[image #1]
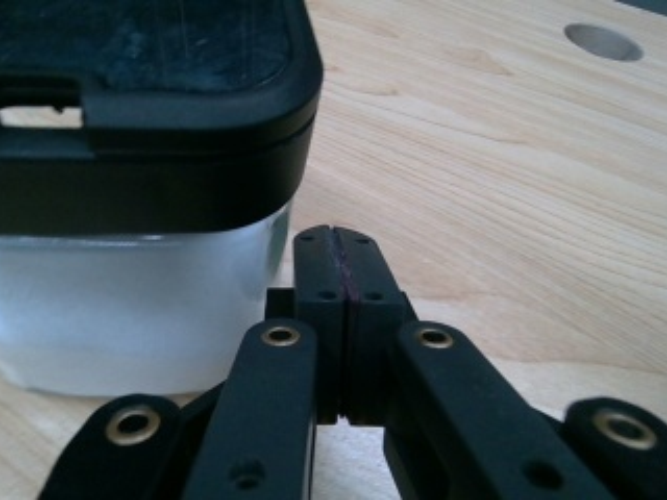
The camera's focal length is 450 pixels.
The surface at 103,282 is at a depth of 3.0 inches.
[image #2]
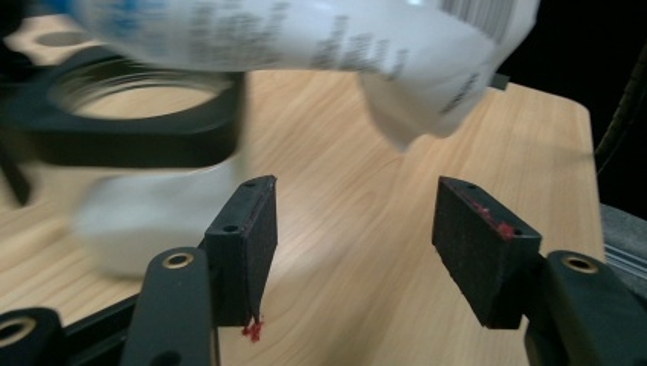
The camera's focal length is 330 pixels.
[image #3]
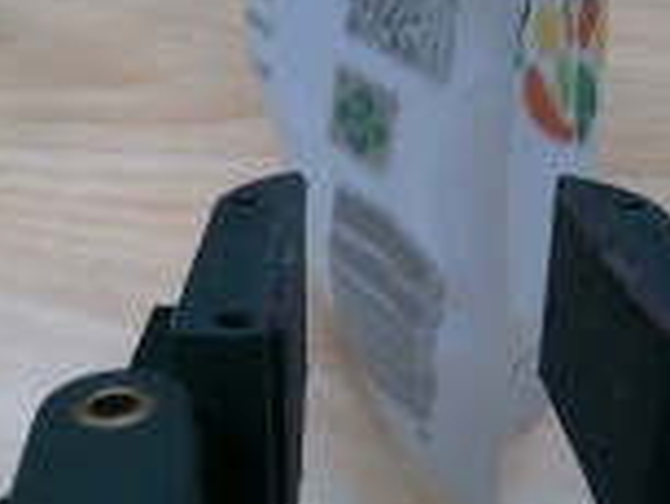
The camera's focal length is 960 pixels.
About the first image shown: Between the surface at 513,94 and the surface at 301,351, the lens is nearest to the surface at 301,351.
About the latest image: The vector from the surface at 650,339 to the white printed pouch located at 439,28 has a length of 2.1 inches.
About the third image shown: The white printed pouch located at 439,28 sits 4.6 inches from the camera.
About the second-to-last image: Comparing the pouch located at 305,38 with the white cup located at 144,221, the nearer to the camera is the pouch.
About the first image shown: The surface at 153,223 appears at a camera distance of 2.4 inches.
